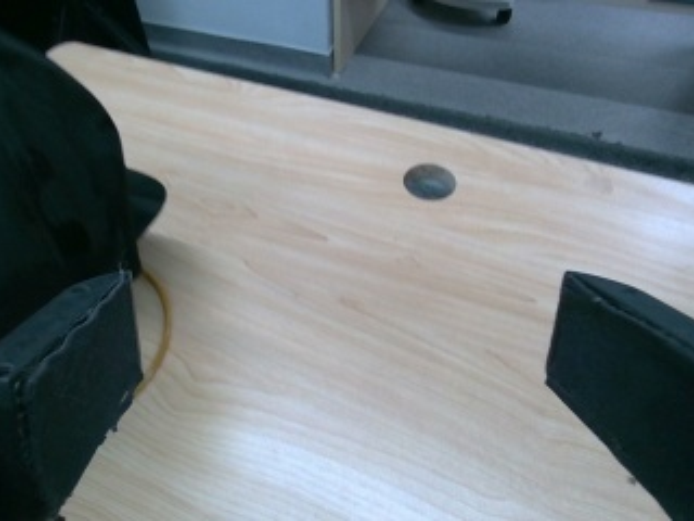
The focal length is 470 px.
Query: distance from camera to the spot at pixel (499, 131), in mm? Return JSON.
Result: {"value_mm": 1433}
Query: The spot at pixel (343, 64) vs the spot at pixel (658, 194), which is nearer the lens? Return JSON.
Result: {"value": "spot at pixel (658, 194)"}
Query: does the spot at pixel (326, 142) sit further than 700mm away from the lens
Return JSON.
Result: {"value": false}
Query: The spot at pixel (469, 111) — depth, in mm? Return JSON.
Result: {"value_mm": 1490}
